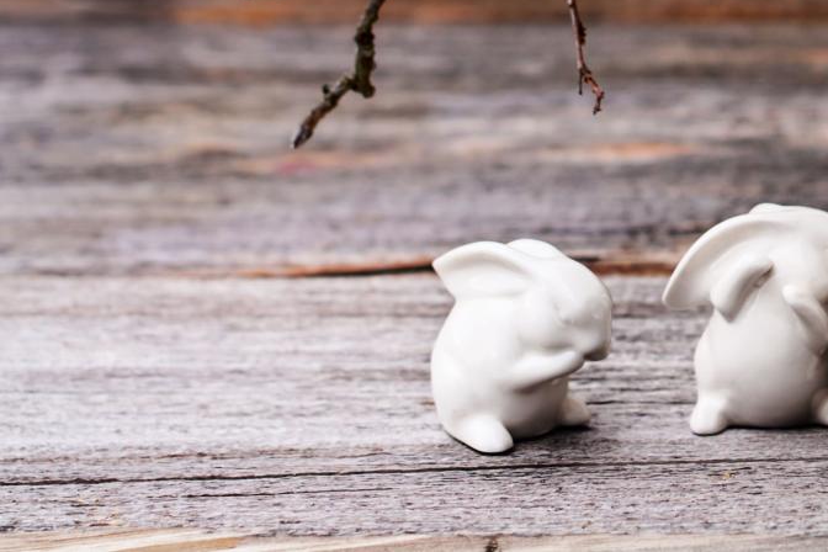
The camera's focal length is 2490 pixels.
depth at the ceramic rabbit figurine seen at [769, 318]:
59 cm
